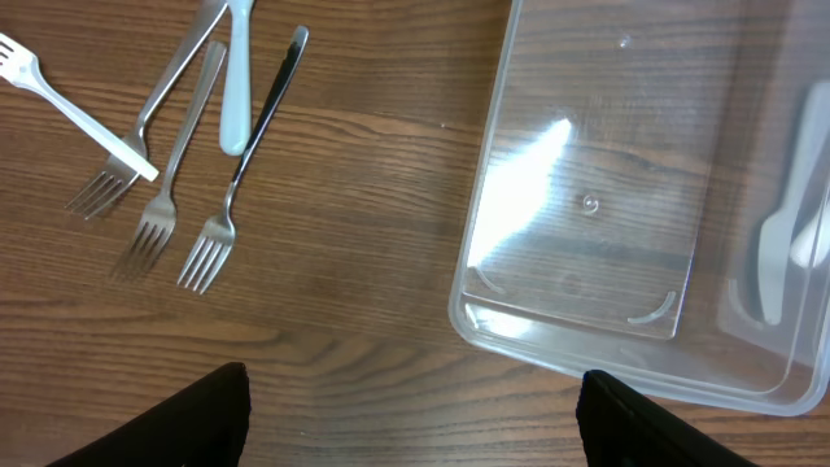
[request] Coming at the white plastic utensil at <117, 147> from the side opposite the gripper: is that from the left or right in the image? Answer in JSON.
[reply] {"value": "left"}
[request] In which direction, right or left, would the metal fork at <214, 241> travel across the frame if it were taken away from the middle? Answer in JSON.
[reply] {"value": "left"}
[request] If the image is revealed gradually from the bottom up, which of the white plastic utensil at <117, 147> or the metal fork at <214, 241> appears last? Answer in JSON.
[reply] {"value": "the white plastic utensil"}
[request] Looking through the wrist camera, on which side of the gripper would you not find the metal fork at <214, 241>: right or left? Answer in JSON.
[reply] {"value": "right"}
